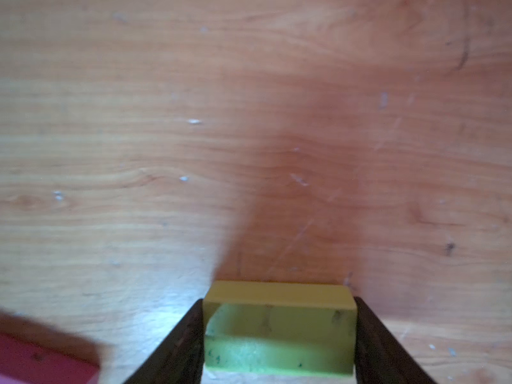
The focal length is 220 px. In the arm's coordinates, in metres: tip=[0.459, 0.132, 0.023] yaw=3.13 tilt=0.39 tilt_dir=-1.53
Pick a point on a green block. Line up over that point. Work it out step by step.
Green block: at (278, 335)
Spot straight below the gripper: (282, 311)
Error right in the image ≈ -0.001 m
Error up in the image ≈ 0.000 m
Image right, in the arm's axes = (cos(yaw), sin(yaw)) = (cos(3.13), sin(3.13)) = (-1.000, 0.012)
Image up, in the arm's axes = (-sin(yaw), cos(yaw)) = (-0.012, -1.000)
Move = error right * image right + error up * image up = -0.001 * (-1.000, 0.012) + 0.000 * (-0.012, -1.000) = (0.001, 0.000) m
New position = tip + move = (0.459, 0.132) + (0.001, 0.000) = (0.460, 0.132) m
Distance to move = sqrt(0.001^2 + 0.000^2) = 0.001 m
Lined up already (within 0.02 m)? 0.001 < 0.02, so yes
